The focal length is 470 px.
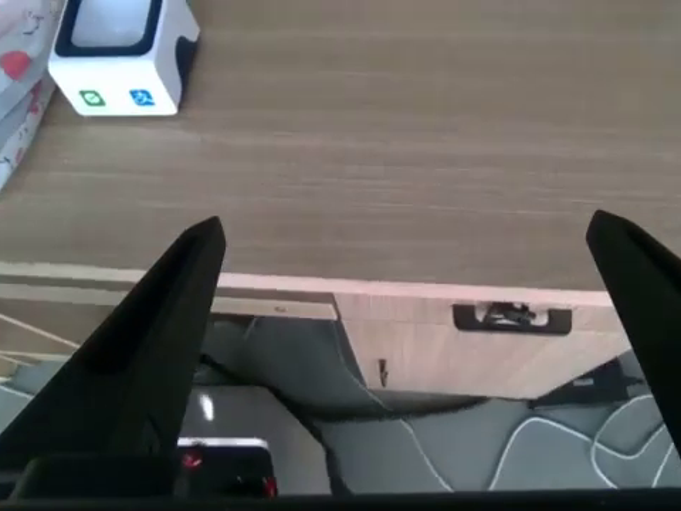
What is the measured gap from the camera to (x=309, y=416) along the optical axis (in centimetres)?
96.1

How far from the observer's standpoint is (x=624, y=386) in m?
0.956

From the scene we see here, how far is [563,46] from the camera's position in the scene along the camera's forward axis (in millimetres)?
424

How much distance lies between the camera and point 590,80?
1.323 ft

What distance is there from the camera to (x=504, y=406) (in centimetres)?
96.2

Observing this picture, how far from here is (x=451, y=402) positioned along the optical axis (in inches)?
38.47

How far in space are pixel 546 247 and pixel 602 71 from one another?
194 mm

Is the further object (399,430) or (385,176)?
(399,430)

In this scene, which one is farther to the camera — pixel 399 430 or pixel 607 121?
pixel 399 430

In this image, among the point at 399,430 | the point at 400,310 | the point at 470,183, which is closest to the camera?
the point at 470,183

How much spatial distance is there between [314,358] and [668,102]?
2.597 ft

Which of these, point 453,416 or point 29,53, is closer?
point 29,53

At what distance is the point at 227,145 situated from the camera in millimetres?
400

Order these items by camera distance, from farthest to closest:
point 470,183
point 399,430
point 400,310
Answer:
point 399,430
point 400,310
point 470,183

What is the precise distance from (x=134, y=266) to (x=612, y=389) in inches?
38.88

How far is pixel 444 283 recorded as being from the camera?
332 mm

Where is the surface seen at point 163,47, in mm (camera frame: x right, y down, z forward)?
(-148, -176, 398)

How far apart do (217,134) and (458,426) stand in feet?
2.615

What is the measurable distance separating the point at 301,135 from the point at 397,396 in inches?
28.56

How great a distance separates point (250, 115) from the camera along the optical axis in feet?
1.355

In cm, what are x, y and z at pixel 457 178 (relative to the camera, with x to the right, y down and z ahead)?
(9.5, -6.2, 36.9)

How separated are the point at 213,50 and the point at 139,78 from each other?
9.1cm

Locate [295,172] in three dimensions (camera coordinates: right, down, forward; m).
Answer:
(-0.036, -0.068, 0.382)
